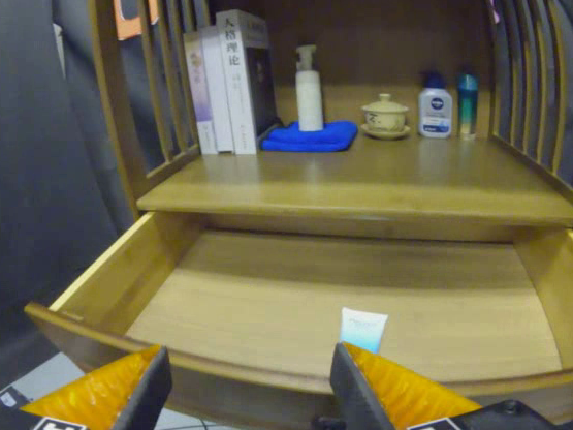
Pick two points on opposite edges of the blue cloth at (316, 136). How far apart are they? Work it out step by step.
True span ≈ 15.2 cm
Edge pixels: (264, 139), (355, 135)
Span in pixels = √((355 − 264)² + (139 − 135)²) = 91 px
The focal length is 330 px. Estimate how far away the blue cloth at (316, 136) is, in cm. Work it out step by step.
Distance from the camera = focal length × true span / span in pixels = 330 × 15.2 / 91 = 55.1 cm
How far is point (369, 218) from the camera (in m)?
0.318
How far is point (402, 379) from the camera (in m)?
0.104
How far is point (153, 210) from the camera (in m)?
0.393
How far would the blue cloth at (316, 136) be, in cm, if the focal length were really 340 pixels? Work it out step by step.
Distance from the camera = focal length × true span / span in pixels = 340 × 15.2 / 91 = 56.8 cm
